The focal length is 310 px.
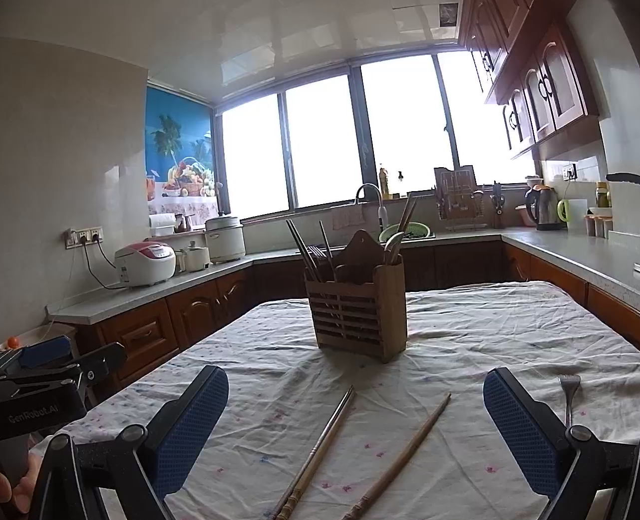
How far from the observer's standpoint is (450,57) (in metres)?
1.905

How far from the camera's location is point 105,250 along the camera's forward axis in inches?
55.89

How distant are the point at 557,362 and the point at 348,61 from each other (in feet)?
8.420

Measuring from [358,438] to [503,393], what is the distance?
21.6 centimetres

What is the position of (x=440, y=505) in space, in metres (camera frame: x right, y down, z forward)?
(0.081, 0.174, 0.154)

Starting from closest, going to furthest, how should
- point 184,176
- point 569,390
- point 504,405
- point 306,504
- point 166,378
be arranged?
point 504,405 → point 306,504 → point 569,390 → point 166,378 → point 184,176

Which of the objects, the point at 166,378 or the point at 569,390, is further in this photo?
the point at 166,378

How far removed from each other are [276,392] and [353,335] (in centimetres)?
14.4

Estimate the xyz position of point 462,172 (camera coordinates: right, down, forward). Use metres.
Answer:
(0.856, -0.547, 1.686)

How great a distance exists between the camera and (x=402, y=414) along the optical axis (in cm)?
28.1

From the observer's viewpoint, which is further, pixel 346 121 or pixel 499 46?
pixel 346 121

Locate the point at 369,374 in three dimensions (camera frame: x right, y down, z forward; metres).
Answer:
(0.063, 0.150, 0.382)

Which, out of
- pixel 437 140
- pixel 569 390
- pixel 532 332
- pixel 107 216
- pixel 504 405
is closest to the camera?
pixel 504 405

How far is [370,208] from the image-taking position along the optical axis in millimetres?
2095

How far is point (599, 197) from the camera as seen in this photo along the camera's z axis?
932 millimetres

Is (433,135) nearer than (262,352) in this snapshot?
No

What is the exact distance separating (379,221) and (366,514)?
1.999 metres

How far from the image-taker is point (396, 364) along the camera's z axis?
39.6 centimetres

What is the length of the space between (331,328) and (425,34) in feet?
7.579

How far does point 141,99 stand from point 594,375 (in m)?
2.443

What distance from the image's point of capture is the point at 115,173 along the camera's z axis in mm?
1496

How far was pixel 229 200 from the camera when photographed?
8.997 feet

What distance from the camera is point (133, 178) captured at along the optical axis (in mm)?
1641
